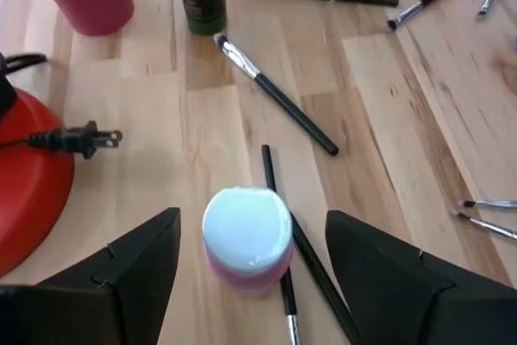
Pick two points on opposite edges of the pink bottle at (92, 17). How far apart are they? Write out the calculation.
Physical size ≈ 5.1 cm
Endpoints: (67, 17), (130, 17)
Size in pixels = 130 - 67 = 63 px
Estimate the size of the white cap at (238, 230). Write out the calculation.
Physical size ≈ 2.7 cm
Endpoints: (203, 230), (291, 230)
Size in pixels = 291 - 203 = 88 px
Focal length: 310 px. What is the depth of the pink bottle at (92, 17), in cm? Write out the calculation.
Distance from the camera = focal length × physical size / size in pixels = 310 × 5.1 / 63 = 25.1 cm
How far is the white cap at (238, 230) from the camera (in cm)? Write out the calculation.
Distance from the camera = focal length × physical size / size in pixels = 310 × 2.7 / 88 = 9.5 cm
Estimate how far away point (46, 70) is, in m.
0.26
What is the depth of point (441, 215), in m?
0.19
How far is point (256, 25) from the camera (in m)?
0.26
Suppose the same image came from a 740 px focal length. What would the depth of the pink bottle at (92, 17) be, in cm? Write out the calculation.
Distance from the camera = focal length × physical size / size in pixels = 740 × 5.1 / 63 = 59.9 cm
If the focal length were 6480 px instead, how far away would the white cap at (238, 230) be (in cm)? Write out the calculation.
Distance from the camera = focal length × physical size / size in pixels = 6480 × 2.7 / 88 = 198.8 cm
